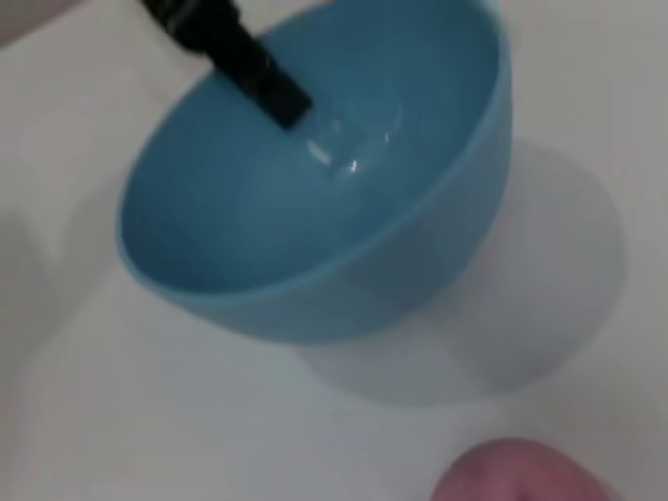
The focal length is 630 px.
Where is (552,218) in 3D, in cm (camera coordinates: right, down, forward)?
(9.7, -1.5, 29.1)

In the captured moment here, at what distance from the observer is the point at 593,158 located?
0.302 meters

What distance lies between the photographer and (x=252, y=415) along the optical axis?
11.06 inches

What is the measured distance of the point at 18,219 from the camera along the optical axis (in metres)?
0.416

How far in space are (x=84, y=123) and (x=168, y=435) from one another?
0.264 metres

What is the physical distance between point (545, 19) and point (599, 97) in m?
0.074

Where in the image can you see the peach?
(527, 472)

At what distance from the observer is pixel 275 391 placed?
0.284 m

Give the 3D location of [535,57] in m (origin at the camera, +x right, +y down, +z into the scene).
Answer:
(0.108, -0.107, 0.352)

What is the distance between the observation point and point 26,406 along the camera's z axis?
1.069 ft

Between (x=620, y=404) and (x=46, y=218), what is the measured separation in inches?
13.72

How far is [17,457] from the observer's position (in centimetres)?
30.8

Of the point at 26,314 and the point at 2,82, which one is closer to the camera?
the point at 26,314

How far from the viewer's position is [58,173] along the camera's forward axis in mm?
433

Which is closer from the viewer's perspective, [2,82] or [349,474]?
[349,474]

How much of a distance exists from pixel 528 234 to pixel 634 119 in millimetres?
82

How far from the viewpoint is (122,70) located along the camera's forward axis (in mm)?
478

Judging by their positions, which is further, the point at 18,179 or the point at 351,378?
the point at 18,179
